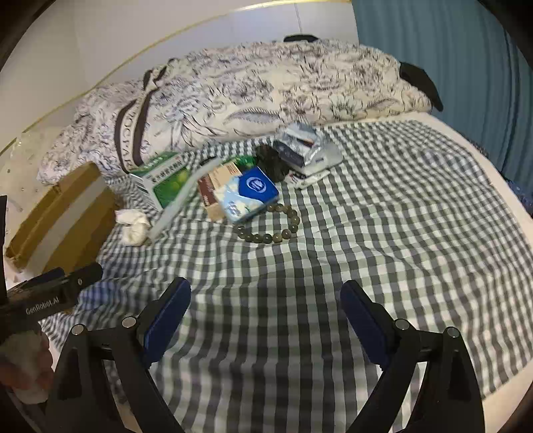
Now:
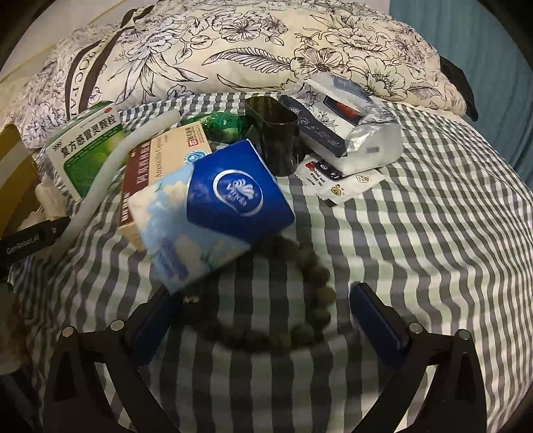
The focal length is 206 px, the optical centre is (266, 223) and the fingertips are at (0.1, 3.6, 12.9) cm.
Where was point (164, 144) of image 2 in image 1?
[217, 174]
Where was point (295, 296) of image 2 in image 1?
[283, 223]
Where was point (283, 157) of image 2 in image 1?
[276, 173]
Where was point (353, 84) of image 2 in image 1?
[310, 125]
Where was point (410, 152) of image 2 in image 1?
[353, 155]
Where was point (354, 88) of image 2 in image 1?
[310, 128]
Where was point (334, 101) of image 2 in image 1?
[300, 139]
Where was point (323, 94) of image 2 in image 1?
[294, 136]
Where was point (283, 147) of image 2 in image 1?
[275, 168]
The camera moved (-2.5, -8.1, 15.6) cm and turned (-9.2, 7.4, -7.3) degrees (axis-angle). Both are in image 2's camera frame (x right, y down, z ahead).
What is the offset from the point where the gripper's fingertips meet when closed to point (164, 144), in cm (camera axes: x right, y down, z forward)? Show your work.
In image 1: (217, 174)
Lens distortion: too large to triangulate
Estimated depth ≈ 14.9 cm
Right of the camera ≈ -8.6 cm
Down from the camera ≈ -6.7 cm
Offset = (right, down, depth) − fingertips = (-8.6, -6.7, 14.9) − (0.1, 3.6, 12.9) = (-8.7, -10.3, 2.0) cm
Between the fingers? no
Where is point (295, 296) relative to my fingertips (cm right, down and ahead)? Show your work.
In image 1: (283, 223)
Lens distortion: small
Without the rotation = (283, 223) rotated by (9.2, -7.4, 7.3) degrees = (258, 190)
Disparity in y = 190 − 296 = -106 px
Pixels from centre = 190 − 223 = -33 px
Depth = (focal length × move down − pixels from centre × move ahead) ÷ disparity = (206 × (-8.1) − (-33) × 15.6) ÷ (-106) = (-1668.6 − (-514.8)) ÷ (-106) = -1153.8 ÷ (-106) = 10.9 cm
Right of the camera ≈ 1.6 cm
Down from the camera ≈ 4.0 cm
Offset = (right, down, depth) − fingertips = (1.6, 4.0, 10.9) − (0.1, 3.6, 12.9) = (1.5, 0.4, -2.0) cm
Between the fingers? yes
